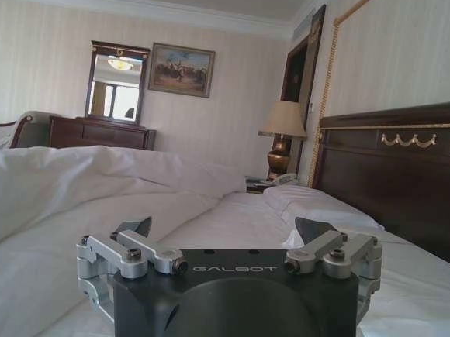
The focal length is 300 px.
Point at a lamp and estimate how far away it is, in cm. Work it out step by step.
Location: (283, 122)
Opposite edges: (277, 102), (288, 163)
Size in pixels = √((288 − 277)² + (163 − 102)²) = 62 px
Physical size ≈ 54.4 cm
Distance = focal length × physical size / size in pixels = 300 × 54.4 / 62 = 263.2 cm
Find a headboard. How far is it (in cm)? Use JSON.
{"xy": [389, 163], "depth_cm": 136.9}
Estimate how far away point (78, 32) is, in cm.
379.3
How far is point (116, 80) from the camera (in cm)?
382.3
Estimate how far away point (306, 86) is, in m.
2.843
